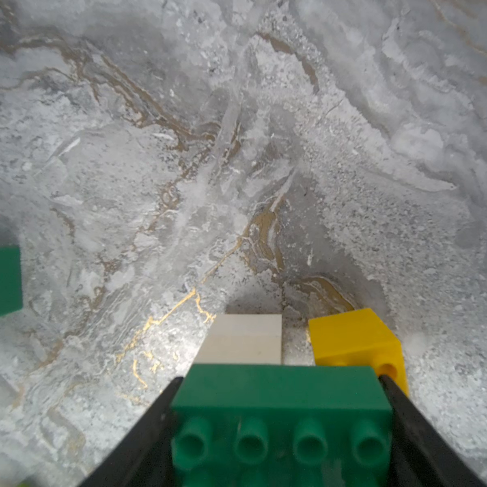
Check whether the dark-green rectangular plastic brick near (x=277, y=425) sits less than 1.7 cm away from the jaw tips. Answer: No.
